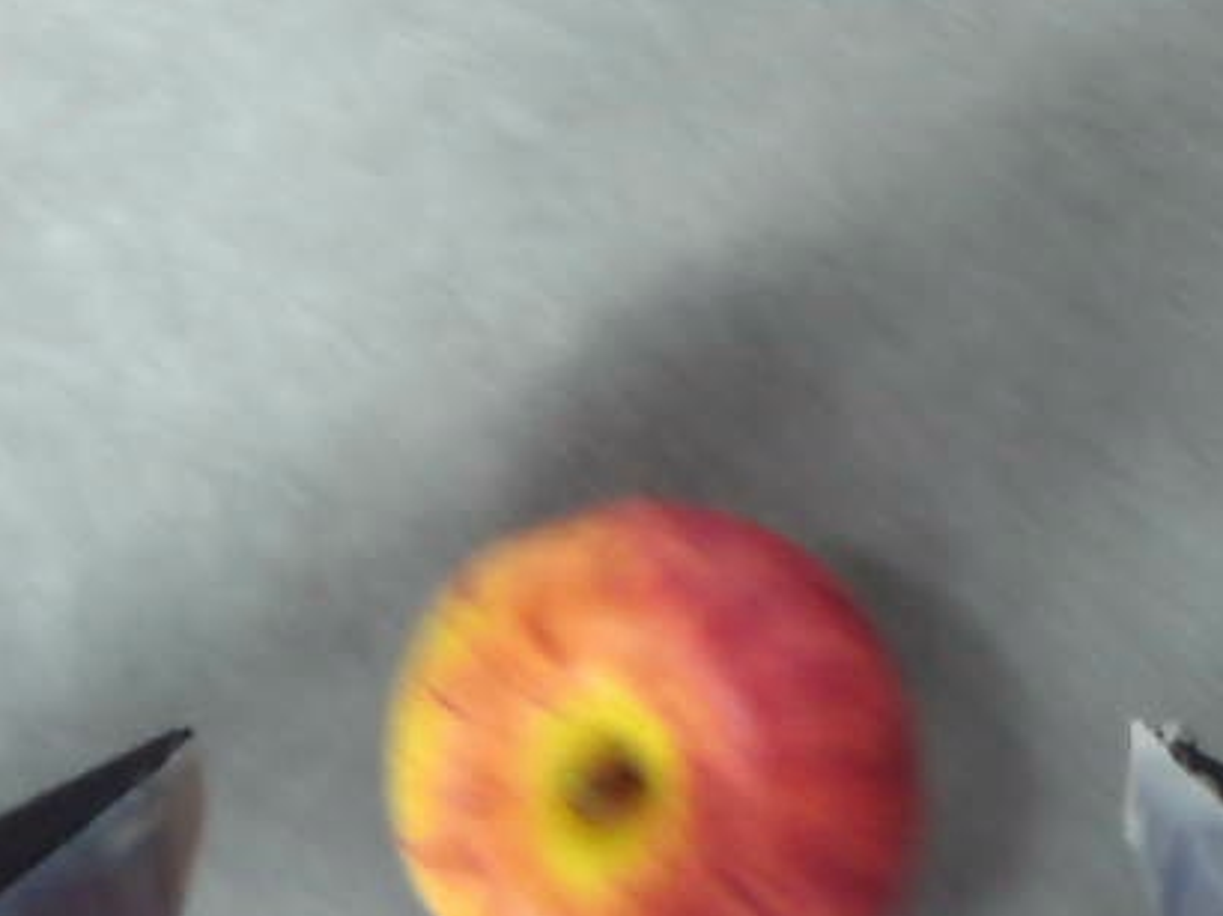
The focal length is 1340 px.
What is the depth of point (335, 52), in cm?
27.5
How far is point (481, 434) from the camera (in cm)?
24.7
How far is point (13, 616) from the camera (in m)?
0.256
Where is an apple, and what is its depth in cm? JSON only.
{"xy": [657, 780], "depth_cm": 16.6}
